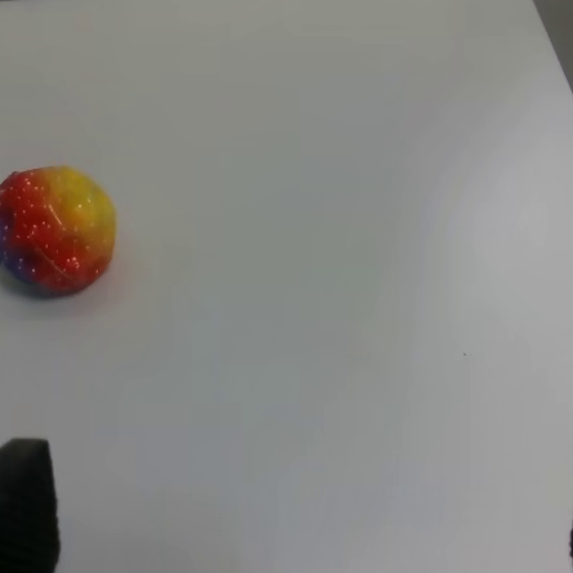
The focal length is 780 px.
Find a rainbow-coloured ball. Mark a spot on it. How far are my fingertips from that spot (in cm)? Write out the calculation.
Where the fingertips would meet: pixel (318, 496), depth ≈ 12.0 cm
Rainbow-coloured ball: pixel (52, 222), depth ≈ 39.7 cm
Forward = object depth - fingertip depth = 39.7 - 12.0 = 27.7 cm
Right of the fingertips ≈ -12.9 cm
Down from the fingertips ≈ -7.0 cm
Distance = √(forward² + right² + down²) = √(27.7² + (-12.9)² + (-7.0)²) = 31.3 cm
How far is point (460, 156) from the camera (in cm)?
49.7
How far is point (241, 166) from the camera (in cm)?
49.3
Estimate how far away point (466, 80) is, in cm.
54.4
